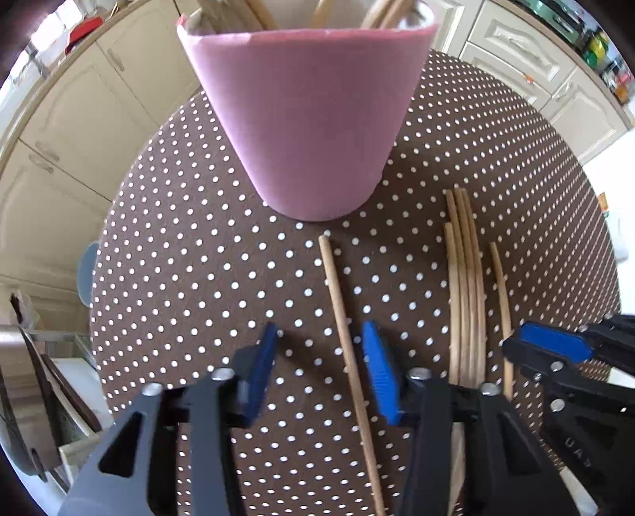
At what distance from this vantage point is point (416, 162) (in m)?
0.14

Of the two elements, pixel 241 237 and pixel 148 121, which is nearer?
pixel 241 237

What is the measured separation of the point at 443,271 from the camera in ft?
0.43

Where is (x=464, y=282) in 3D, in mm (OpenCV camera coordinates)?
(86, 10, 126)

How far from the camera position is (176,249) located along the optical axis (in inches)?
5.39

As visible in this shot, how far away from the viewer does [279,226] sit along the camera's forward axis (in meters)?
0.14

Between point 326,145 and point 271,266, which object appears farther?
point 271,266

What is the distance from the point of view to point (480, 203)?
5.50 inches

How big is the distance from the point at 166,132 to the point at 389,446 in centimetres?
28.6

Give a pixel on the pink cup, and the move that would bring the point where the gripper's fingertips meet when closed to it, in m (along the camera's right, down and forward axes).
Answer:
[310, 119], offset (-0.002, -0.074, -0.073)

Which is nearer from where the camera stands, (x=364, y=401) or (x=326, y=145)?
(x=326, y=145)

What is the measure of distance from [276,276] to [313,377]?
0.195 ft

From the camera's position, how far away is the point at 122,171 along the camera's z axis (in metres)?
0.77

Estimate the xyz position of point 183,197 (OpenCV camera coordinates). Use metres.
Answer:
(-0.093, -0.046, 0.145)

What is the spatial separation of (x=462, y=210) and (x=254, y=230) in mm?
131

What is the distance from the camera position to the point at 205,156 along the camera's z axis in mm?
149

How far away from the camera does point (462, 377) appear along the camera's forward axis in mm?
115

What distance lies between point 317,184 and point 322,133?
0.03 meters
